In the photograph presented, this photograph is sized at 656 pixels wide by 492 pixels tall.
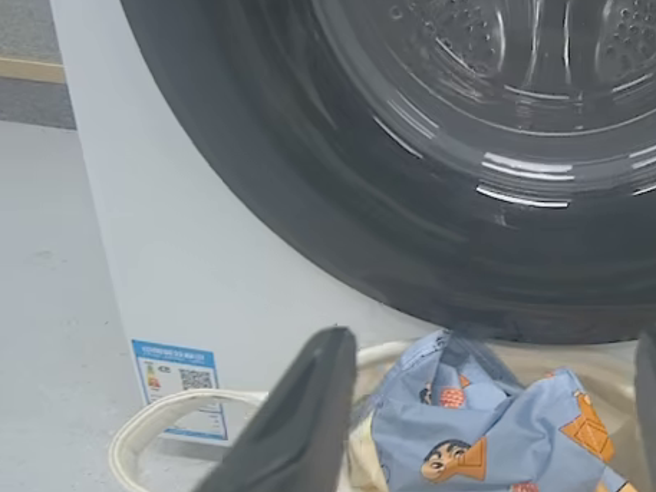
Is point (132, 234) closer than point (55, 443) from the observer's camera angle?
Yes

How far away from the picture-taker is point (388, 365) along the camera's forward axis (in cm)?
51.9

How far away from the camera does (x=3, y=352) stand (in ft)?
2.907

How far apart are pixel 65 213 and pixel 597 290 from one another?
0.883 metres

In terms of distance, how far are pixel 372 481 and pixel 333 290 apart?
0.468 feet

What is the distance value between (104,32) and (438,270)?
0.249 metres

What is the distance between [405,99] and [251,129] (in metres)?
0.096

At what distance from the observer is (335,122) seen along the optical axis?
0.453 metres

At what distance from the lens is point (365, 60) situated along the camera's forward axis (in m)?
0.457

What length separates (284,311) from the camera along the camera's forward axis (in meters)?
0.572

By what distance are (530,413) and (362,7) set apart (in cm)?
27.2

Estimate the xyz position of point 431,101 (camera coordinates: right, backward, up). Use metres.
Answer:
(0.066, -0.463, 0.093)

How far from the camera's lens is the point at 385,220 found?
0.461 metres

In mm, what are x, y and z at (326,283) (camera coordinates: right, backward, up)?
(0, -542, -29)

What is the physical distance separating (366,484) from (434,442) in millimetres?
75

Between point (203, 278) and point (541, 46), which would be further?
point (203, 278)

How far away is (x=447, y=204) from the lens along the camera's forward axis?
0.455m

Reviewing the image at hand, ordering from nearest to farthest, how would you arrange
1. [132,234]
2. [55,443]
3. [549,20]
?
1. [549,20]
2. [132,234]
3. [55,443]

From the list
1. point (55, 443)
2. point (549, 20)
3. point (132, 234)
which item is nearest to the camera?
point (549, 20)

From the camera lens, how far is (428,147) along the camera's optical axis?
465mm

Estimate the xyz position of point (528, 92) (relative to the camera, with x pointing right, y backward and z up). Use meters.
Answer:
(0.129, -0.454, 0.100)

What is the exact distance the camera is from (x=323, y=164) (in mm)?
456
